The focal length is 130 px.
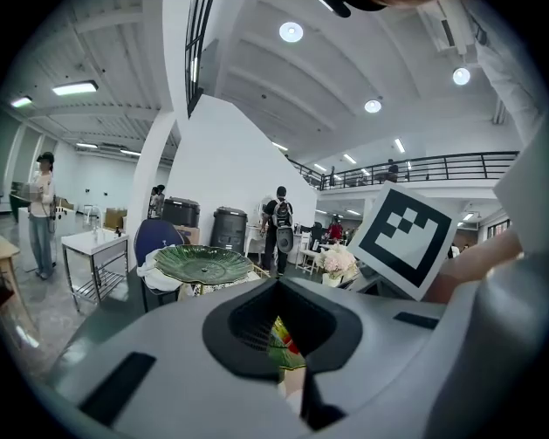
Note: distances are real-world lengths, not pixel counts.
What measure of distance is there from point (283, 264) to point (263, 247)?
688mm

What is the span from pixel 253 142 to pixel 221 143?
77.4 cm

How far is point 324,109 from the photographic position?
4.066 meters

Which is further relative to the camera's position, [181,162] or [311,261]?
[311,261]

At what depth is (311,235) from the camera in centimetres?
317.7

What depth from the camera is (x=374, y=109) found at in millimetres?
2597

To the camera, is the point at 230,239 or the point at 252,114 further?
the point at 252,114

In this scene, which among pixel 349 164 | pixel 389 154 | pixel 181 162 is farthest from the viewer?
pixel 349 164

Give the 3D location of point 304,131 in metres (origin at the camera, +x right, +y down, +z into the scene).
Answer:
(1.362, -4.038, 5.254)

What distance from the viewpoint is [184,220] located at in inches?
67.71

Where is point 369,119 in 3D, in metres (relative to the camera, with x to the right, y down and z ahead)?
(3.684, -3.854, 3.627)

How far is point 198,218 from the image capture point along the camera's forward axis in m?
2.024

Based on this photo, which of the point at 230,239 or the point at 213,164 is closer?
the point at 230,239

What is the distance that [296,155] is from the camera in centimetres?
663.8

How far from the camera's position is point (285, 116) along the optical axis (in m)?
4.715

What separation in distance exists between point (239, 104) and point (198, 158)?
4008mm

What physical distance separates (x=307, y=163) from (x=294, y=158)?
2.633 ft

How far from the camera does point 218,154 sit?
2502mm

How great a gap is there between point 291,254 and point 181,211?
2551 mm

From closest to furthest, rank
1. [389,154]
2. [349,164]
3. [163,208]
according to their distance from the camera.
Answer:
1. [163,208]
2. [389,154]
3. [349,164]

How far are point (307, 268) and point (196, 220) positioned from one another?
2.470 metres

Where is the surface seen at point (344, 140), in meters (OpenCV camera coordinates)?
(3.078, -3.484, 4.842)

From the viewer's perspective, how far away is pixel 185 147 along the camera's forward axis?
85.54 inches
